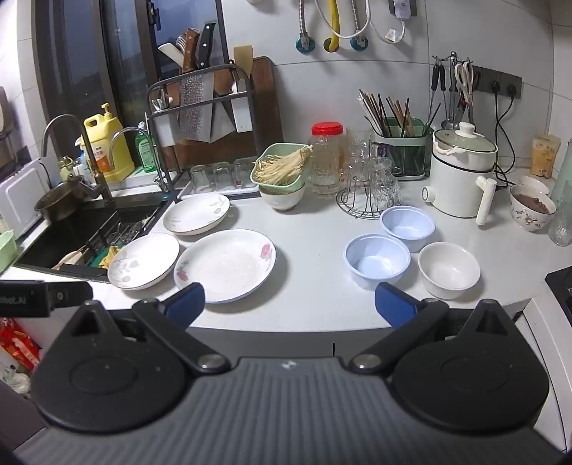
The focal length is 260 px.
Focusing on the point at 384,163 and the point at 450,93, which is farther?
the point at 450,93

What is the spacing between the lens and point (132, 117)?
0.938 metres

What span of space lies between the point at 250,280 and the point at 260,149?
13.90 inches

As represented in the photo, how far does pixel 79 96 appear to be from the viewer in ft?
2.765

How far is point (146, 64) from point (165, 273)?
2.726 feet

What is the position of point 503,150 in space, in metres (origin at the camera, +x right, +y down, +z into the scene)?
(0.810, -0.261, 0.735)

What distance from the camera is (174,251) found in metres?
0.540

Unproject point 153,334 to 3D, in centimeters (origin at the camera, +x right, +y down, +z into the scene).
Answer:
(-4.0, 3.4, 6.5)

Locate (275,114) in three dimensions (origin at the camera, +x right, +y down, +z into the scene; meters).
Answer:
(-0.042, -0.300, 0.717)

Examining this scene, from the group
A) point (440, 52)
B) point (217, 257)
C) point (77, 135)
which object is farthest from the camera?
point (77, 135)

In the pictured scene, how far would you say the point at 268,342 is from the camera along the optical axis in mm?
396

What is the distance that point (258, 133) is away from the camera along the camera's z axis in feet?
2.139

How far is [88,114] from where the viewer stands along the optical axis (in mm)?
888

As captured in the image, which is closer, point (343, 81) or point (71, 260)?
point (343, 81)

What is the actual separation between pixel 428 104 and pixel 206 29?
0.681m

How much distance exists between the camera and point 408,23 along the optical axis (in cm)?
56.9

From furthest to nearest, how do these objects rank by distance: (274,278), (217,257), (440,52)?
(440,52), (217,257), (274,278)

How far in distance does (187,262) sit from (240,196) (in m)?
0.296

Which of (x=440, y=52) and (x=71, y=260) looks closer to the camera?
(x=440, y=52)

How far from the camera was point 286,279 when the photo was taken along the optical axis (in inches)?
18.63

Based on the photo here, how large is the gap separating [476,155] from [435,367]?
0.581 meters

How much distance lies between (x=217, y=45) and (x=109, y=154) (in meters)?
0.472

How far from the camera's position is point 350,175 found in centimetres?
66.5
